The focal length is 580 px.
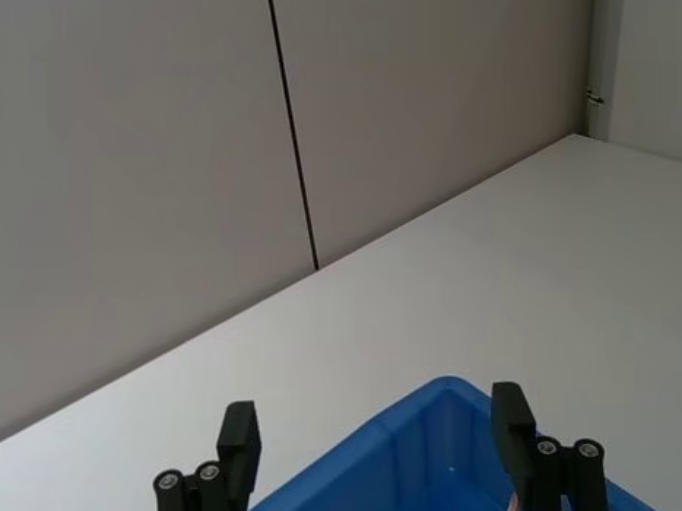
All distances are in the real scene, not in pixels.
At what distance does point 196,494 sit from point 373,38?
1.419 ft

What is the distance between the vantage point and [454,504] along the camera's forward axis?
33.2 cm

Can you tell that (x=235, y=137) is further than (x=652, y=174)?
No

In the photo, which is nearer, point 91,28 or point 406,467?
point 406,467

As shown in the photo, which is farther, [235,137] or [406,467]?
[235,137]

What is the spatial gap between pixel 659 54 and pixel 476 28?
21.9cm

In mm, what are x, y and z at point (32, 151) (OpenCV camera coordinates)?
(-196, -66, 365)

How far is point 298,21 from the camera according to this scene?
17.64 inches

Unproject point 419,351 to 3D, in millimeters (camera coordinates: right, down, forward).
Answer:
(60, 72, 443)

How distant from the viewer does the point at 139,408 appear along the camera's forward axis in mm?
421

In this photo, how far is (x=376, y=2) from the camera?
48.5 cm

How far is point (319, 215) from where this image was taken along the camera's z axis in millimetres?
539

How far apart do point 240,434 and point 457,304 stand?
343 mm

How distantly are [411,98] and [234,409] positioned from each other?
1.439ft

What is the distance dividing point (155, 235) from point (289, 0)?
0.209m

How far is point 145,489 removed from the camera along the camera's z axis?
36.5 cm

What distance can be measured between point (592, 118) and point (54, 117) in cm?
61.4

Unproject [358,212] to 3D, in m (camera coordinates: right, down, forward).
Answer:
(0.018, -0.043, 0.569)

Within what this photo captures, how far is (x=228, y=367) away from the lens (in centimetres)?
44.7

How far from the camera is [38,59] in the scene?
0.348 m

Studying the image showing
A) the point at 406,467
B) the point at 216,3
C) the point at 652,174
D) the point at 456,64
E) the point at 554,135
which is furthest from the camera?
the point at 554,135

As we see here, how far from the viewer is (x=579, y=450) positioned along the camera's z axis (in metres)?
0.151

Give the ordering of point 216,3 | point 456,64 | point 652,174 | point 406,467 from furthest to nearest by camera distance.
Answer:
point 652,174 → point 456,64 → point 216,3 → point 406,467
